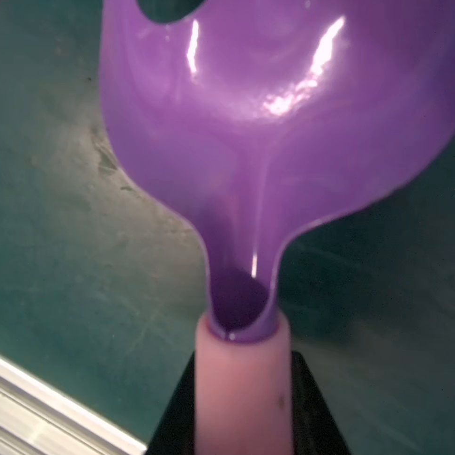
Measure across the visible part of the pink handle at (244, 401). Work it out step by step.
Physical span: about 2.0 cm
Edge pixels: (195, 401), (291, 401)
Apparent span = 291 - 195 = 96 px
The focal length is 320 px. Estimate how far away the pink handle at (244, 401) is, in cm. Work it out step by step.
Depth = focal length * physical span / apparent span = 320 * 2.0 / 96 = 6.7 cm
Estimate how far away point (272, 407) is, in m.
0.069
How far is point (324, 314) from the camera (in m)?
0.108
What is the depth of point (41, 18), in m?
0.098
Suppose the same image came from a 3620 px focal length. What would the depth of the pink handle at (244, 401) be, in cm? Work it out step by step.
Depth = focal length * physical span / apparent span = 3620 * 2.0 / 96 = 75.4 cm
